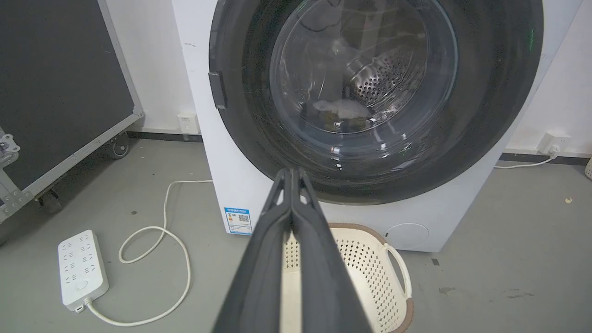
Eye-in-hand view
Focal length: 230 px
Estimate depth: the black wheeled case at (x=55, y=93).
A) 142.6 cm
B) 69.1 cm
B
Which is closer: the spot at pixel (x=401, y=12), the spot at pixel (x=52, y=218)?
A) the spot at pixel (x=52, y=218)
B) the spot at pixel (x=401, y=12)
B
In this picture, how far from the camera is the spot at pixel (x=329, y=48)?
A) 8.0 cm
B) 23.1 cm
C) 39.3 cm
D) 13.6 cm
C
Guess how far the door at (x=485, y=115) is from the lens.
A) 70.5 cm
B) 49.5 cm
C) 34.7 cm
C
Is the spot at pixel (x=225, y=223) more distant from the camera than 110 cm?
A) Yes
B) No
B
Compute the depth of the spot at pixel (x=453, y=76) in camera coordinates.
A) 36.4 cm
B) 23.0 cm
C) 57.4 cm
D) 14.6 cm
A
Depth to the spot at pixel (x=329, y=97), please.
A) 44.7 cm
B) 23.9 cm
A
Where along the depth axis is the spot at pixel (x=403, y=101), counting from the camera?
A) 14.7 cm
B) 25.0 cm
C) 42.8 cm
C
